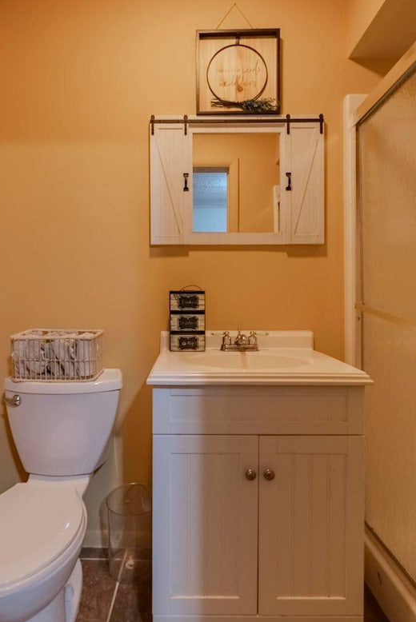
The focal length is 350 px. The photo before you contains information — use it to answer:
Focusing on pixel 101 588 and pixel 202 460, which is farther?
pixel 101 588

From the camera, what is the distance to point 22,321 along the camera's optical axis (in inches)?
59.3

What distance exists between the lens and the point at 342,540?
3.54 feet

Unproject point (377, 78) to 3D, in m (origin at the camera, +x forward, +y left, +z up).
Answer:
(1.50, -0.72, 0.99)

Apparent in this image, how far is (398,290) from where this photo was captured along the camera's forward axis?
125cm

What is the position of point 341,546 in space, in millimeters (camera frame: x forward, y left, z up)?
(1078, -386, -685)

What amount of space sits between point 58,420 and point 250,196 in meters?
1.17

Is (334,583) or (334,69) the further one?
(334,69)

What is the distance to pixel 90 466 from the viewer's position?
1362mm

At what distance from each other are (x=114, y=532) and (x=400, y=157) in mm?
1791

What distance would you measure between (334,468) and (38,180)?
1551 mm

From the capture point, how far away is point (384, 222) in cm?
133

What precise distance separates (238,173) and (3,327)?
1212 millimetres

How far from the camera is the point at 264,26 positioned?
4.80ft

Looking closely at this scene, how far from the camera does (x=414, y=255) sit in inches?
45.7

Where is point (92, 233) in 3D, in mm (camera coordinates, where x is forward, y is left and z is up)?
(1492, 500, 335)

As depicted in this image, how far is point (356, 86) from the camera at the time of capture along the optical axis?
4.92ft

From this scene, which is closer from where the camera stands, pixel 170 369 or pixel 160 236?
pixel 170 369

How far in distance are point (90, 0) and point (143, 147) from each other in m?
0.65

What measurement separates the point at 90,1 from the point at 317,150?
1.14 meters

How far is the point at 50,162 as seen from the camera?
4.80 ft
